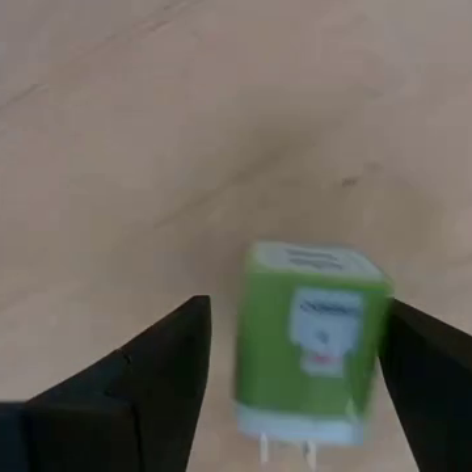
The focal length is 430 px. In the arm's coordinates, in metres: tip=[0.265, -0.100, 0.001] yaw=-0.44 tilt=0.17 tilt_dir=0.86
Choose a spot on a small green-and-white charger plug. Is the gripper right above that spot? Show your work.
Small green-and-white charger plug: at (310, 342)
Spot straight below the gripper: (280, 315)
Gap right in the image ~ 0.002 m
Gap up in the image ~ 0.004 m
Image right, in the arm's axes = (cos(yaw), sin(yaw)) = (cos(-0.44), sin(-0.44)) = (0.905, -0.426)
Image up, in the arm's axes = (-sin(yaw), cos(yaw)) = (0.426, 0.905)
Move = gap right * image right + gap up * image up = 0.002 * (0.905, -0.426) + 0.004 * (0.426, 0.905) = (0.004, 0.003) m
New position = tip + move = (0.265, -0.100) + (0.004, 0.003) = (0.269, -0.097) m
Distance to move = sqrt(0.004**2 + 0.003**2) = 0.005 m
Lined up (within 0.02 m)? 0.005 < 0.02, so yes
